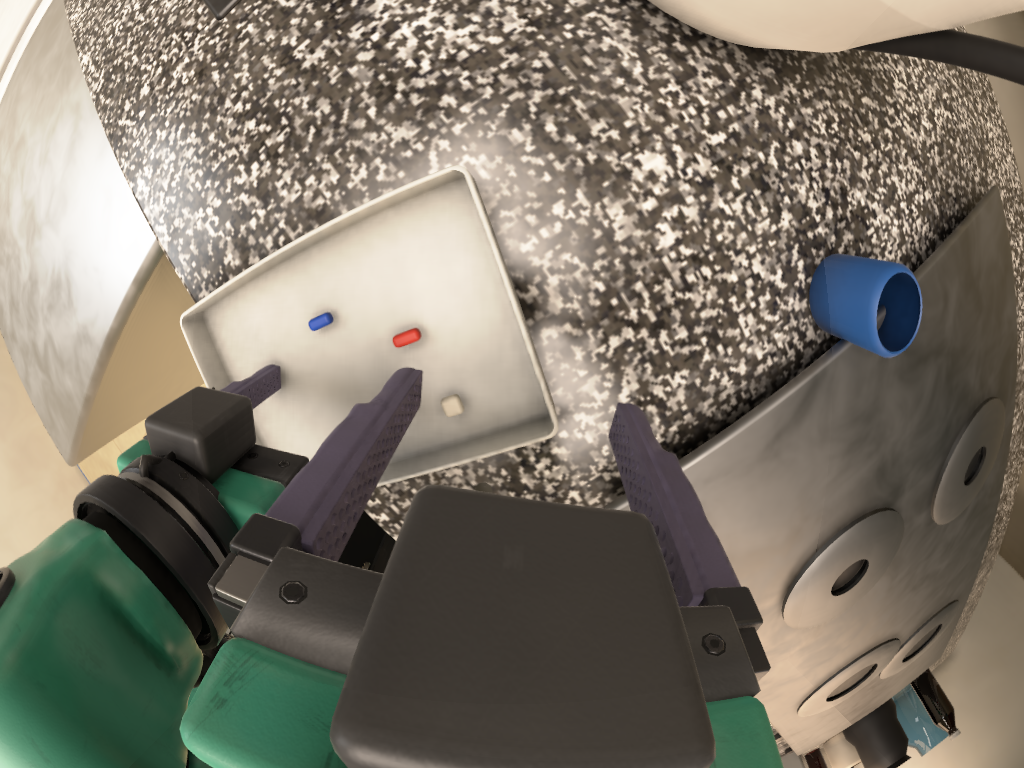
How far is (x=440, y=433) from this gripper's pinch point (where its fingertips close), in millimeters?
111

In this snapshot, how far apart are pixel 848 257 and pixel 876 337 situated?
0.209 feet

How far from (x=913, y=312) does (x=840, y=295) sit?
0.202ft

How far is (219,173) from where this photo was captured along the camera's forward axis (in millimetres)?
206

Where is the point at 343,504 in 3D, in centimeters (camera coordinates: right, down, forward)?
(-4.1, 2.9, 9.0)

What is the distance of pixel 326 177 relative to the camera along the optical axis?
8.33 inches

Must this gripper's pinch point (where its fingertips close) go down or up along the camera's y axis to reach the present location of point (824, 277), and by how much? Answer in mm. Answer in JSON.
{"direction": "up", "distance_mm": 79}

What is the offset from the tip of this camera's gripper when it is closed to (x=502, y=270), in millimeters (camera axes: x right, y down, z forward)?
(-7, -66, 34)

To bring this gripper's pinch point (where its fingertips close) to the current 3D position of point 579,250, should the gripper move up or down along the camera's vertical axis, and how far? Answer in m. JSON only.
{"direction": "up", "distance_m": 0.086}

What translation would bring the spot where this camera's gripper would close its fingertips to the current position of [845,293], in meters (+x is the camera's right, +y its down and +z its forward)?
(0.203, -0.064, 0.020)

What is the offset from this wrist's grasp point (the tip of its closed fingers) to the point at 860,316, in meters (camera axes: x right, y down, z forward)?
(0.204, -0.048, 0.009)

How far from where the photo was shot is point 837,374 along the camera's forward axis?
215 millimetres

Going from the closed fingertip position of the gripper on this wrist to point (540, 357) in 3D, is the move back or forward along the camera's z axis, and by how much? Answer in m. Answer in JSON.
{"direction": "forward", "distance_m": 0.081}

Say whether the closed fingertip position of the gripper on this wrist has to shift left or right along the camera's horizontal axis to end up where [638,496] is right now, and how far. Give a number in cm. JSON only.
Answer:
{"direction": "right", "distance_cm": 3.8}

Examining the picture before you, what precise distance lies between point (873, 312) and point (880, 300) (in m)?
0.068

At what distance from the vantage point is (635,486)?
0.126 m

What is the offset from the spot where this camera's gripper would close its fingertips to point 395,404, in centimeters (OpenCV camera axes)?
(-4.2, -0.1, -3.5)

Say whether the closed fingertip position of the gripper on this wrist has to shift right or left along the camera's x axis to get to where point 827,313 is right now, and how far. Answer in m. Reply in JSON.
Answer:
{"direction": "right", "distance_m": 0.206}

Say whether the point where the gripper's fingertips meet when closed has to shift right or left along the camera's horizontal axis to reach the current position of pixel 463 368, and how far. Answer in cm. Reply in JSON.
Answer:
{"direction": "left", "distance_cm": 3.2}

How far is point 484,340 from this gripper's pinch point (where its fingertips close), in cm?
8.4
